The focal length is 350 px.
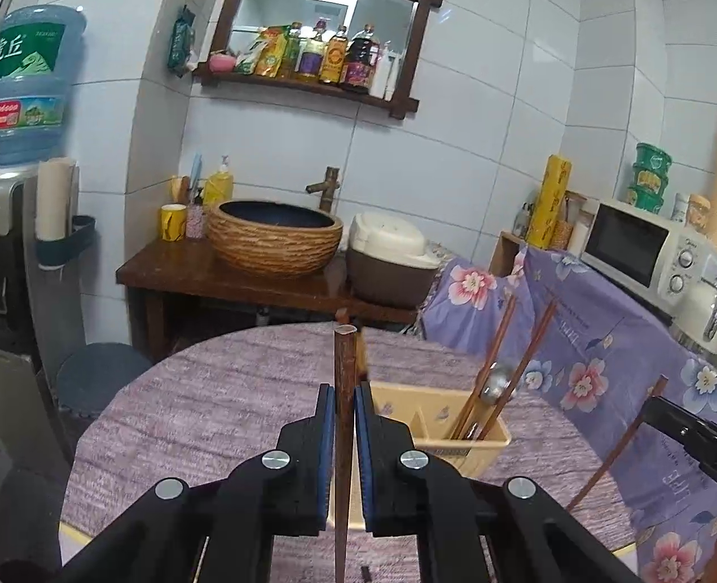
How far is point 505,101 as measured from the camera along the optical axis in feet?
3.702

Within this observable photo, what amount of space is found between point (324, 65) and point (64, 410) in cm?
121.3

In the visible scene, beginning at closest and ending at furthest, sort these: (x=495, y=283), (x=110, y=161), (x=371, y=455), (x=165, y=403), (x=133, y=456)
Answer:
1. (x=371, y=455)
2. (x=133, y=456)
3. (x=165, y=403)
4. (x=110, y=161)
5. (x=495, y=283)

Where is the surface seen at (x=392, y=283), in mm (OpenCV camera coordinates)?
(82, -19, 822)

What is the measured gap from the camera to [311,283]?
87.9 cm

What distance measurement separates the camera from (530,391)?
60.2 cm

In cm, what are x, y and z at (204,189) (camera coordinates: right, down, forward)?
(-50.5, -34.2, 103.1)

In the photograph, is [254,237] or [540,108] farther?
[540,108]

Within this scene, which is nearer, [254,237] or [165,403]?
[165,403]

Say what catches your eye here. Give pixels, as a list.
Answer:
- yellow basket (457, 434)

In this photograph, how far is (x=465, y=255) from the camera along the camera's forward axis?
4.485 ft

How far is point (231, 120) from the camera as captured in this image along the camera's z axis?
1.015 meters

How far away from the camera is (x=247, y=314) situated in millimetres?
1168

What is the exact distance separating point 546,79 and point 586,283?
35.39 inches

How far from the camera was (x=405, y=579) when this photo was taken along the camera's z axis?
0.250 m

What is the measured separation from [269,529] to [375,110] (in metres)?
1.234

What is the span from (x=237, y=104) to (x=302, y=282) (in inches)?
26.64

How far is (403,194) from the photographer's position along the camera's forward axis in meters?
1.227
